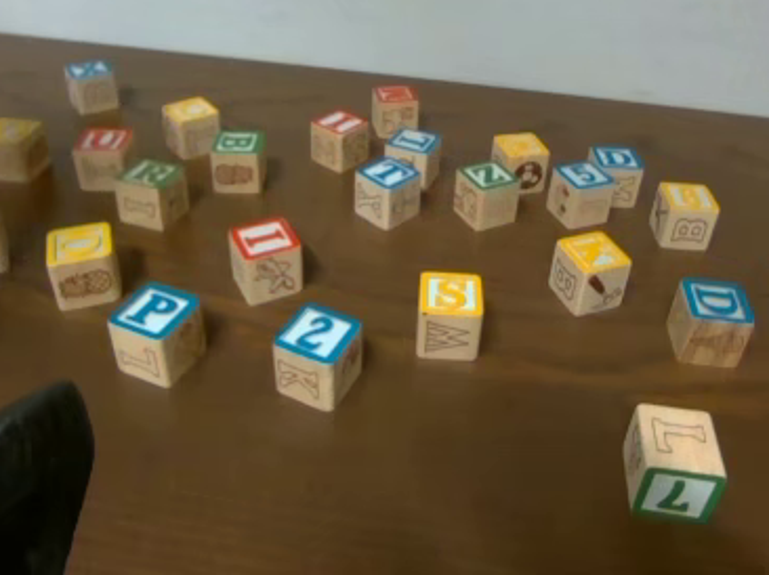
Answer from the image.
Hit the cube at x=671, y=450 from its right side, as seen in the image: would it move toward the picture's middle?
yes
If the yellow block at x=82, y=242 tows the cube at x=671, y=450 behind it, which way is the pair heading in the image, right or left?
left
